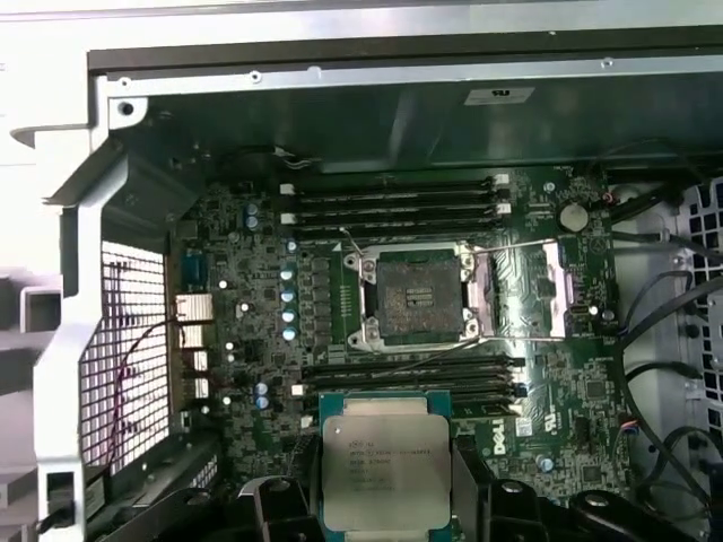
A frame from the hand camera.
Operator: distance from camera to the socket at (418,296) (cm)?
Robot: 31.6 cm
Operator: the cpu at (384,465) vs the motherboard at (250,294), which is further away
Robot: the motherboard
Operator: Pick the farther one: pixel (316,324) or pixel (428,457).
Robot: pixel (316,324)
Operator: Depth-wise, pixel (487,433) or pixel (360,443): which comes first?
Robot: pixel (360,443)
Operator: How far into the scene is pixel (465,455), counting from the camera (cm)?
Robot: 13.8 cm
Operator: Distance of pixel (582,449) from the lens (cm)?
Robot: 31.3 cm
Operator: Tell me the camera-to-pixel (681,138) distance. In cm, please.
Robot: 28.6 cm
